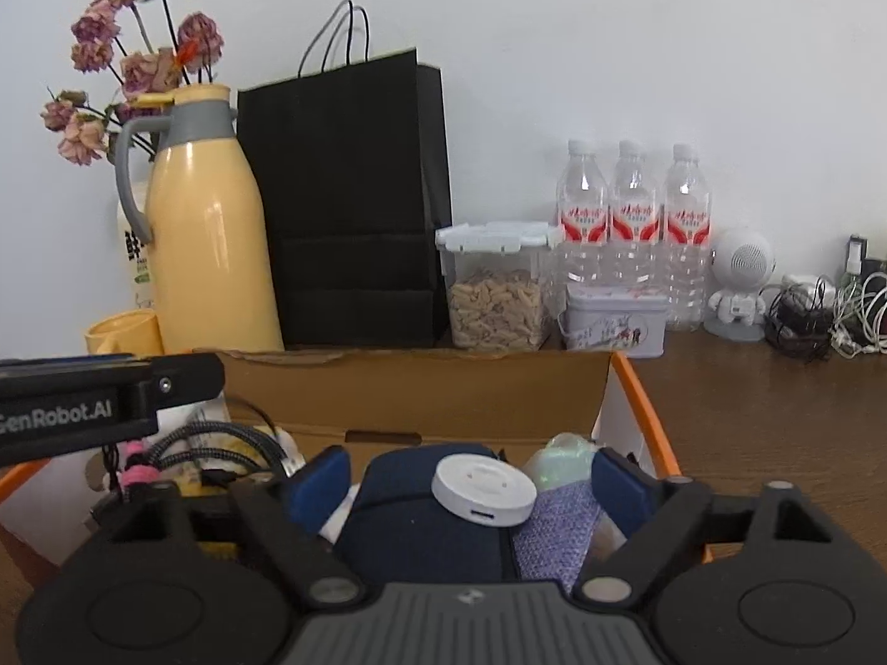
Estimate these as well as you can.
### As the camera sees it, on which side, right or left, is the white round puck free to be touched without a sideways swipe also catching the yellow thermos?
right

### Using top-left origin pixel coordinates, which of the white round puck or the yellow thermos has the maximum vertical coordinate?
the white round puck

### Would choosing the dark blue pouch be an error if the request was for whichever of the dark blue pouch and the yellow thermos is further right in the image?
no

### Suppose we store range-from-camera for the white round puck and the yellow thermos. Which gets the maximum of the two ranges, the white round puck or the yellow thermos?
the yellow thermos

